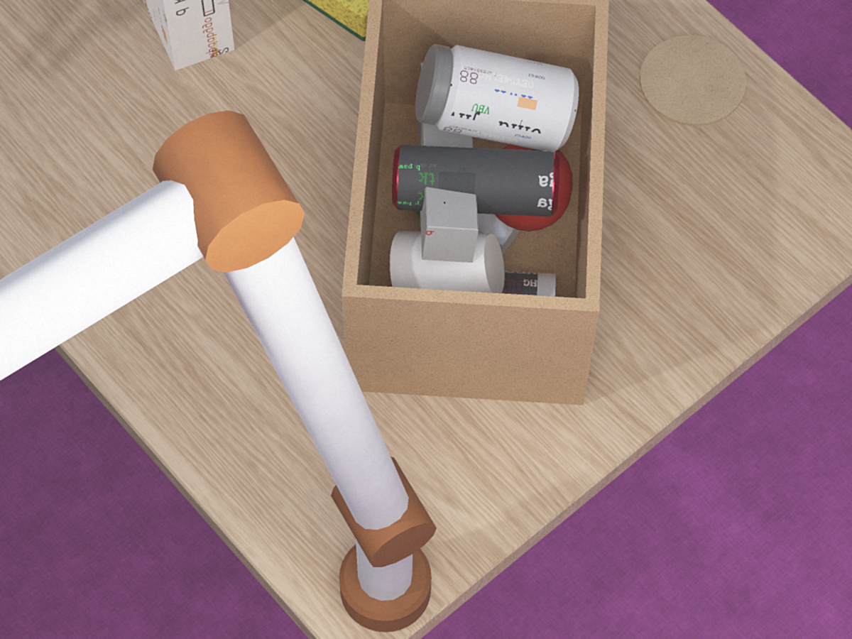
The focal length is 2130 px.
The depth of the can at (x=479, y=176) is 1.71 m.
The distance from the camera to the jar at (x=497, y=97) is 1.72 m.
The surface at (x=691, y=198) lies at roughly 1.90 m from the camera.
